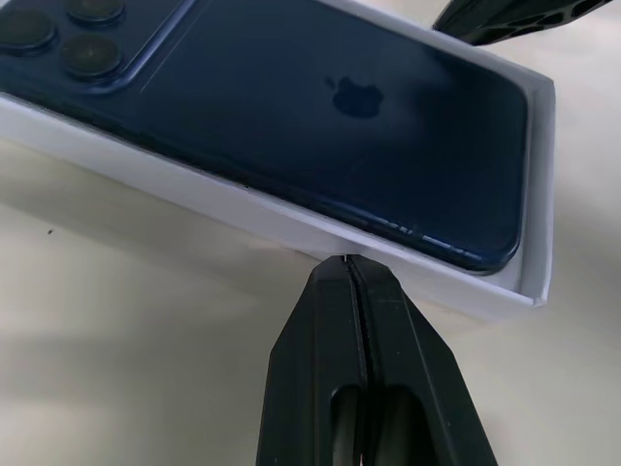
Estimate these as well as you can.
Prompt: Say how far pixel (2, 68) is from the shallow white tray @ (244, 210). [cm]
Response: 7.0 centimetres

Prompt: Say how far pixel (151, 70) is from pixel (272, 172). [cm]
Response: 4.4 centimetres

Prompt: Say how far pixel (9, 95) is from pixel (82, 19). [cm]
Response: 2.8 centimetres

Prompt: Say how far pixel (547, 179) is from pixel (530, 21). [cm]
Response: 5.5 centimetres

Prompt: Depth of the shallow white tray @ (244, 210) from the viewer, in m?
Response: 0.098 metres

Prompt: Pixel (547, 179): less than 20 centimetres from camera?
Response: yep

